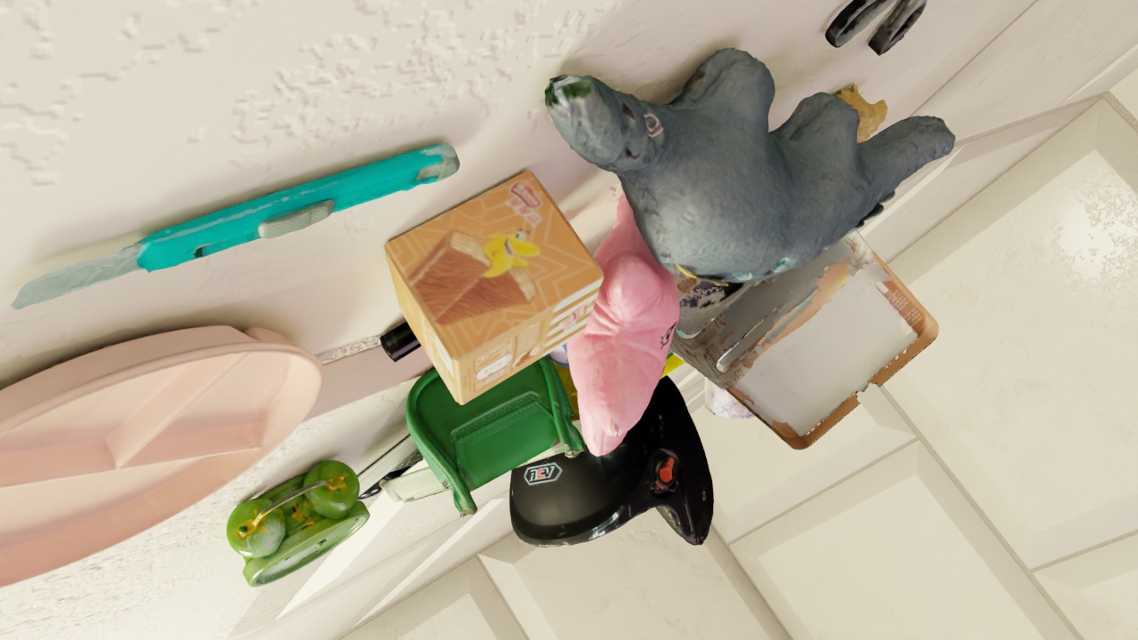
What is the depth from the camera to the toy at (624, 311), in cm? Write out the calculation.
Edge pixels: (624, 197), (598, 456)
True size across the line of sight ≈ 18.2 cm
Apparent size = √((624 - 598)² + (456 - 197)²) = 260 px
Focal length ≈ 820 px
Distance = focal length · true size / apparent size = 820 · 18.2 / 260 = 57.4 cm
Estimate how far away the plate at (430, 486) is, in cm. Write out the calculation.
Edge pixels: (391, 497), (559, 443)
True size across the line of sight ≈ 17.8 cm
Apparent size = √((559 - 391)² + (497 - 443)²) = 176 px
Distance = focal length · true size / apparent size = 820 · 17.8 / 176 = 82.9 cm
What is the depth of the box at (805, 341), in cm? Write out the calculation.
Edge pixels: (715, 385), (874, 251)
True size across the line of sight ≈ 18.3 cm
Apparent size = √((874 - 715)² + (385 - 251)²) = 208 px
Distance = focal length · true size / apparent size = 820 · 18.3 / 208 = 72.1 cm
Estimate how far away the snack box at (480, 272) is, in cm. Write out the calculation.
Edge pixels: (409, 327), (574, 229)
True size across the line of sight ≈ 11.1 cm
Apparent size = √((574 - 409)² + (327 - 229)²) = 192 px
Distance = focal length · true size / apparent size = 820 · 11.1 / 192 = 47.4 cm
